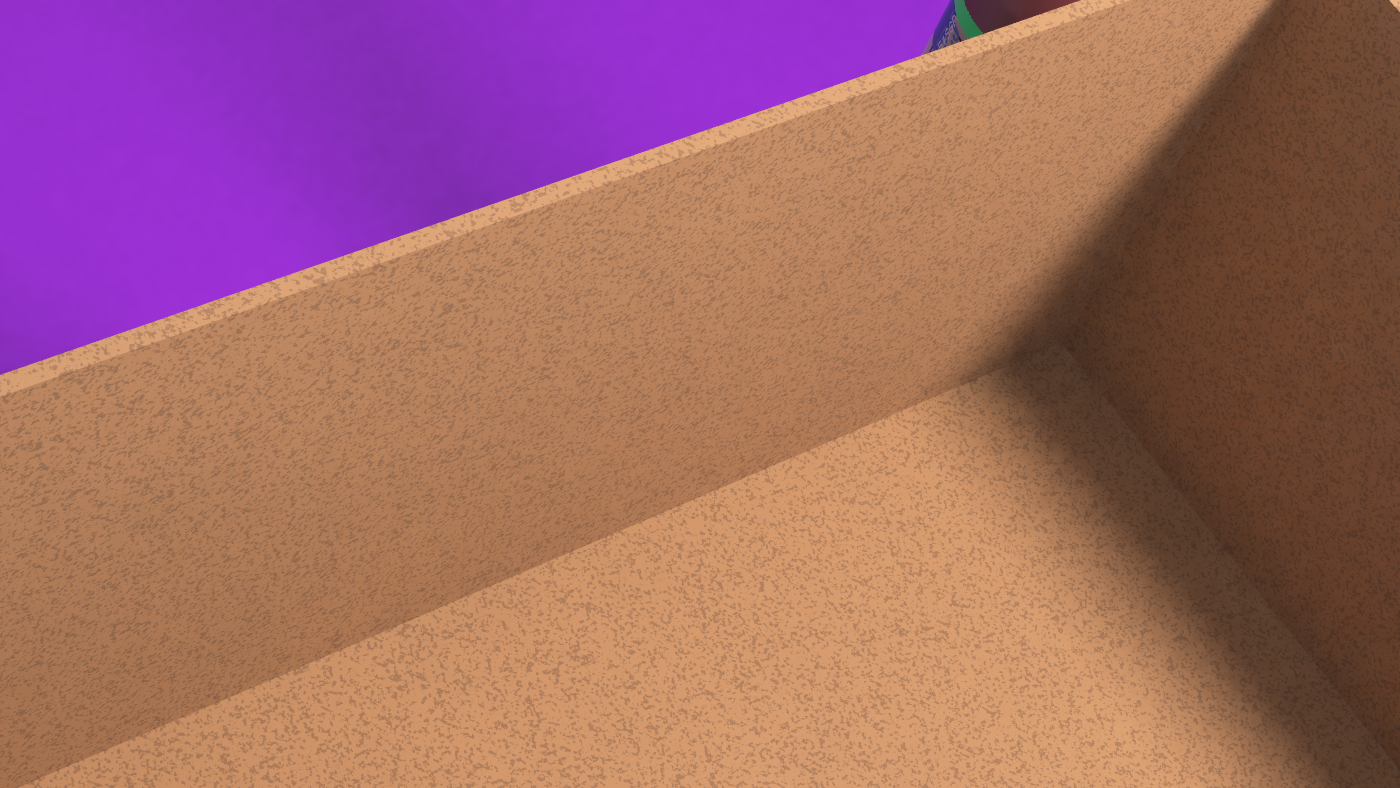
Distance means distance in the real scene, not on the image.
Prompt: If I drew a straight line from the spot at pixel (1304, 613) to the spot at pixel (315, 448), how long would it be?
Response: About 0.396 m.

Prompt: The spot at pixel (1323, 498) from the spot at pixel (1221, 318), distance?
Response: About 0.070 m.

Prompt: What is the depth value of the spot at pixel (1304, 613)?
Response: About 1.091 m.

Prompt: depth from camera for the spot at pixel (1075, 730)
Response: About 1.047 m.

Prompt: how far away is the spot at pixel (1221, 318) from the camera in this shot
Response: About 1.076 m.

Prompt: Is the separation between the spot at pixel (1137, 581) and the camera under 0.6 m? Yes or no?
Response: No.

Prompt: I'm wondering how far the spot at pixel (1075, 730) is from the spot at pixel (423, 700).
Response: About 0.221 m.

